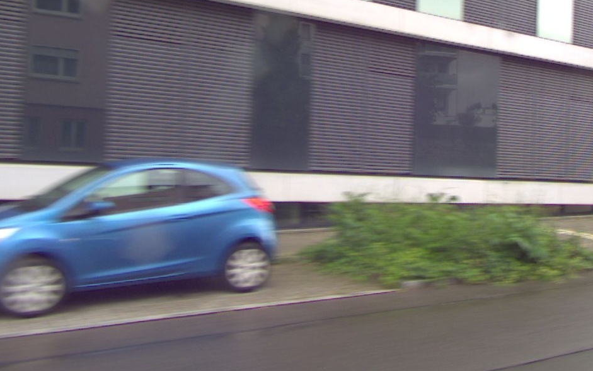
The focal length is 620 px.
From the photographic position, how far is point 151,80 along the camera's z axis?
11243 mm

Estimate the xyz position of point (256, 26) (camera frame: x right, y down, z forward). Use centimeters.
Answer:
(-77, -301, 1215)

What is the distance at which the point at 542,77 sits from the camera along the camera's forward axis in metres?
16.1

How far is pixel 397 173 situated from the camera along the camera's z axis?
14.1 metres

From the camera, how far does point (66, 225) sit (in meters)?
6.30

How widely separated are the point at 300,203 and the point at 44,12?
19.1 ft

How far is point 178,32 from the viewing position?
11432 mm

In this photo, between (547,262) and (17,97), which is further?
(17,97)

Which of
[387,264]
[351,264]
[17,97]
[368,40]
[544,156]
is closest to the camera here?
[387,264]

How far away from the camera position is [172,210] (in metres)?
6.85

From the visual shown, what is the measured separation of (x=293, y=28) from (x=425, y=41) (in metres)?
3.46

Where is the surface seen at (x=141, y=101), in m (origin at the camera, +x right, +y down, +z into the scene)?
(-2.75, -1.45, 11.15)

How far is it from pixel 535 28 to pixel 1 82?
12.8 meters

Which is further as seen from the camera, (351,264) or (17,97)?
(17,97)

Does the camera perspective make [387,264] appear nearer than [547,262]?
Yes

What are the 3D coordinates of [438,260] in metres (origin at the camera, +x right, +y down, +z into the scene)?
(1.92, 0.98, 8.37)

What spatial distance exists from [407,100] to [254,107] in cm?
383

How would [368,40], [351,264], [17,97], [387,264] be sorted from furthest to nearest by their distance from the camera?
1. [368,40]
2. [17,97]
3. [351,264]
4. [387,264]

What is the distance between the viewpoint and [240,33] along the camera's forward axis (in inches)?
473

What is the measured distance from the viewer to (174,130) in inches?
452

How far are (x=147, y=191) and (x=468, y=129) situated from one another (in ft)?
30.6

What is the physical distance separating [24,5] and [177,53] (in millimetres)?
2596

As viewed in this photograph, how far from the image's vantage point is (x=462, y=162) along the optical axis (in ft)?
48.7
